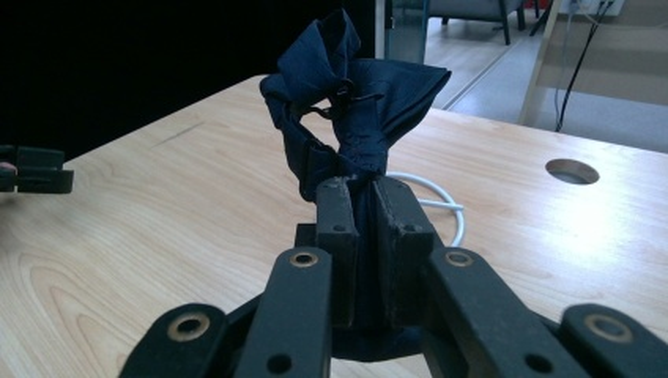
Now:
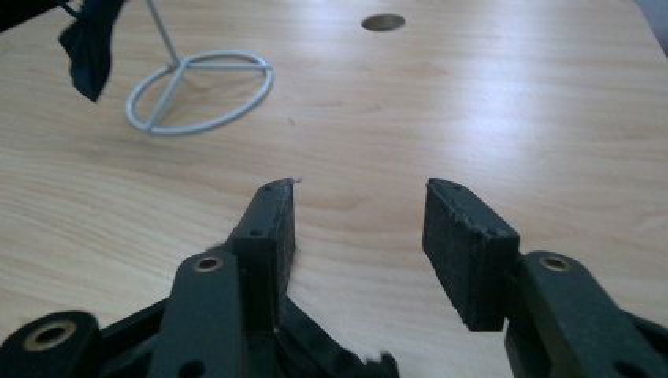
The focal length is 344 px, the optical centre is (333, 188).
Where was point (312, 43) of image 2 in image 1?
[496, 182]
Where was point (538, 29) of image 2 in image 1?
out of view
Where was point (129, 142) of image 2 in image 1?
hidden
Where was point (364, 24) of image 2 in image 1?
[547, 167]
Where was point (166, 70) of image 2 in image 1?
hidden
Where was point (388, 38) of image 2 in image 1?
[584, 195]
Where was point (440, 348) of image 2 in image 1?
out of view
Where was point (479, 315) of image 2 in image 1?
on the gripper
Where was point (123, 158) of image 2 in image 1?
hidden
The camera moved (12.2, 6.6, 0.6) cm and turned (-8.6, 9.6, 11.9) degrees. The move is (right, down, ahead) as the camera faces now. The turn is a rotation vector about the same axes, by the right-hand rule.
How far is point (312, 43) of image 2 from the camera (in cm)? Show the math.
In image 1: (496, 182)
Lens distortion: small
With the camera's turn undone = (496, 182) rotated by (8.6, -9.6, -11.9) degrees = (423, 105)
Disparity in x = 423 - 312 = 111 px
Pixels from centre = 423 - 333 = 90 px
Depth = (focal length * move right - pixels from centre * move ahead) / disparity = (344 * 12.2 - 90 * 0.6) / 111 = (4196.8 - 54) / 111 = 4142.8 / 111 = 37.3 cm
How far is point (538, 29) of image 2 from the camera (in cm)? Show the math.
In image 1: out of view, so can't triangulate
Estimated depth ≈ 33.9 cm
